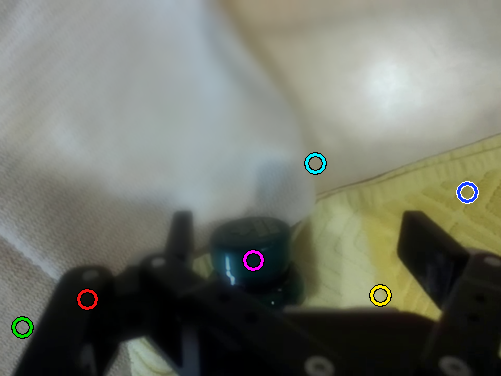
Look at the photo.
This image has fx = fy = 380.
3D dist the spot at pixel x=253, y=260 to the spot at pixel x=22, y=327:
15 cm
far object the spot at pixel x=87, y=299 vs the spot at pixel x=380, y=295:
the spot at pixel x=380, y=295
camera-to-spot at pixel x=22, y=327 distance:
22 cm
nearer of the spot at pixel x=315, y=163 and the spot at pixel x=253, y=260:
the spot at pixel x=253, y=260
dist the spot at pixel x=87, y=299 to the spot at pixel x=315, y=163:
17 cm
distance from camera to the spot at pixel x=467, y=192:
24 cm
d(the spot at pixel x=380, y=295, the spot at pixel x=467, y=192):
8 cm
